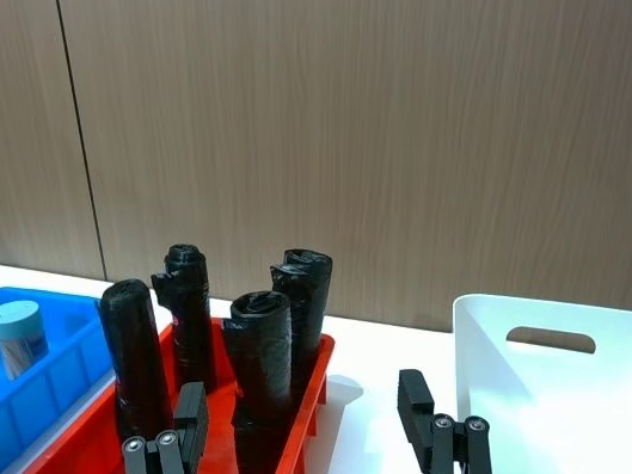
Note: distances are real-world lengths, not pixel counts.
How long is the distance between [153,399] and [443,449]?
31.0cm

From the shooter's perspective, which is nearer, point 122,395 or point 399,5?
point 122,395

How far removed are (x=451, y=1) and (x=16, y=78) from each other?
0.592 metres

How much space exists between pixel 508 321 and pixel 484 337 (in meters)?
0.028

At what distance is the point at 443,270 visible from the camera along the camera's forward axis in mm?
591

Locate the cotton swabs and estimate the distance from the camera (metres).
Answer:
[14, 336], 0.468 metres

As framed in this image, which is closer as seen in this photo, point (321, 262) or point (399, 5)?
point (321, 262)

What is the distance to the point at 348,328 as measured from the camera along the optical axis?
626 millimetres

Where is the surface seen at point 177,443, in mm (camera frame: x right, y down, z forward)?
(-40, 60, 134)

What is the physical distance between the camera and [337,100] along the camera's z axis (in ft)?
1.815

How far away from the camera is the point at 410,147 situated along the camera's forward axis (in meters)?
0.549

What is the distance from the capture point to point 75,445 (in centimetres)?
34.2

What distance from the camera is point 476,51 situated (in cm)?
49.9

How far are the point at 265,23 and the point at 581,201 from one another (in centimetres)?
40.4

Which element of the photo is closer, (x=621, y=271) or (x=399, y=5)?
(x=399, y=5)

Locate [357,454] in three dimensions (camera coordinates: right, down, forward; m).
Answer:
(0.038, 0.198, 0.426)

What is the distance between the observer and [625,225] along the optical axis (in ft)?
1.699

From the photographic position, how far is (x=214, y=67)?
22.72 inches
